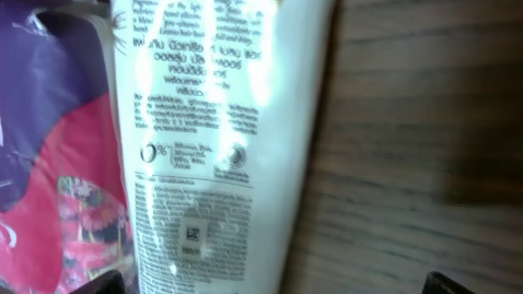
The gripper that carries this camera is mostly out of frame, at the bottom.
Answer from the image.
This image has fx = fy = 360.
- To reach the tube at (220, 26), how far do I go left or right, up or down, forward or back?
[A] 13 mm to the left, 65 mm down, 28 mm forward
[B] 13 mm to the left, 65 mm up, 28 mm forward
- B
